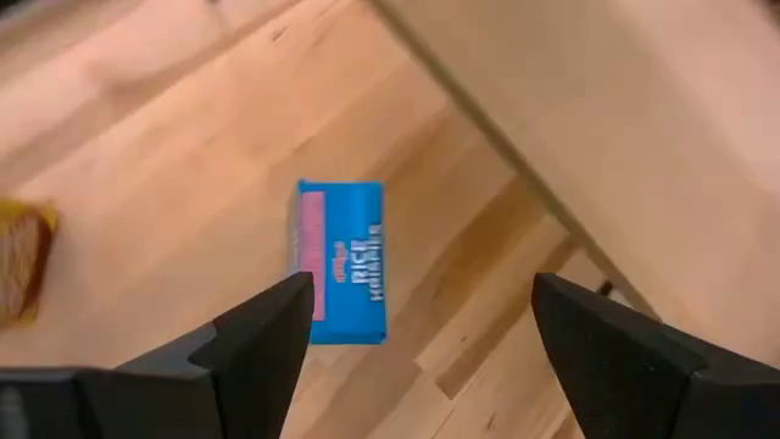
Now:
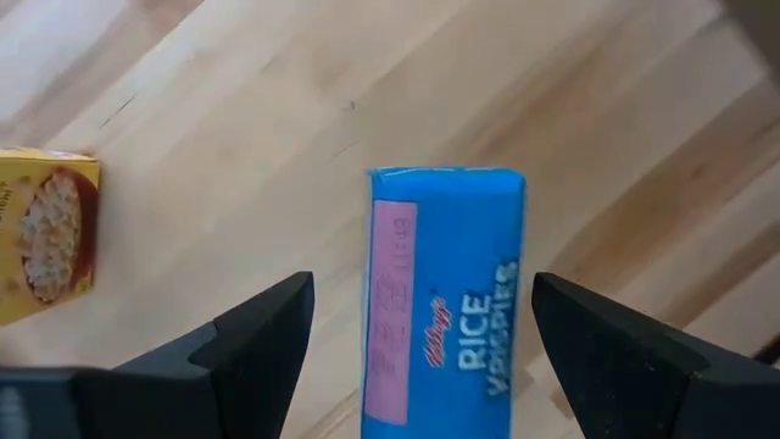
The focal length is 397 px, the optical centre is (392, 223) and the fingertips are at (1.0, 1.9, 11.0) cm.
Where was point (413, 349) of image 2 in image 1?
[327, 272]
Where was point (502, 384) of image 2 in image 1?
[378, 295]
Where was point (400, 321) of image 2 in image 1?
[318, 256]
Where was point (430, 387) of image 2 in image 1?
[342, 291]
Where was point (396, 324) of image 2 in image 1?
[316, 259]
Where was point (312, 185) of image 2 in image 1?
[242, 227]
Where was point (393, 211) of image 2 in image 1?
[311, 197]
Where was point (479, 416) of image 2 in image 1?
[367, 314]
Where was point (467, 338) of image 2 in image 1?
[356, 265]
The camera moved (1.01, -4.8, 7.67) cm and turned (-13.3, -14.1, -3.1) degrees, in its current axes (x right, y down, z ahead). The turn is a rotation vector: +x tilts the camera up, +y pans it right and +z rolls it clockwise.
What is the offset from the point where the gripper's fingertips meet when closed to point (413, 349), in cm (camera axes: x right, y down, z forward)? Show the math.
In image 1: (327, 272)
Lens distortion: small
Corrected for the turn = (327, 272) rotated by (13.3, 14.1, 3.1) degrees = (426, 178)
Parallax in y = 178 - 349 = -171 px
Pixels from centre = 178 - 223 = -45 px
Depth = (focal length * move down - pixels from centre * move ahead) / parallax = (397 * (-4.8) - (-45) * 7.67) / (-171) = (-1905.6 - (-345.15)) / (-171) = -1560.45 / (-171) = 9.1 cm
Right of the camera = (x - centre x) * depth / focal length = (413 - 392) * 9.1 / 397 = 0.5 cm
Down from the camera = (y - centre y) * depth / focal length = (349 - 223) * 9.1 / 397 = 2.9 cm
Offset = (right, down, depth) - fingertips = (0.5, 2.9, 9.1) - (1.0, 1.9, 11.0) = (-0.5, 1.0, -1.9) cm
Between the fingers? yes
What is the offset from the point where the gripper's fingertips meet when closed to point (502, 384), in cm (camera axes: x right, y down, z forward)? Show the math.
In image 1: (378, 295)
Lens distortion: small
Corrected for the turn = (378, 295) rotated by (13.3, 14.1, 3.1) degrees = (475, 204)
Parallax in y = 204 - 384 = -180 px
Pixels from centre = 204 - 223 = -19 px
Depth = (focal length * move down - pixels from centre * move ahead) / parallax = (397 * (-4.8) - (-19) * 7.67) / (-180) = (-1905.6 - (-145.73)) / (-180) = -1759.87 / (-180) = 9.8 cm
Right of the camera = (x - centre x) * depth / focal length = (502 - 392) * 9.8 / 397 = 2.7 cm
Down from the camera = (y - centre y) * depth / focal length = (384 - 223) * 9.8 / 397 = 4.0 cm
Offset = (right, down, depth) - fingertips = (2.7, 4.0, 9.8) - (1.0, 1.9, 11.0) = (1.7, 2.1, -1.2) cm
Between the fingers? maybe
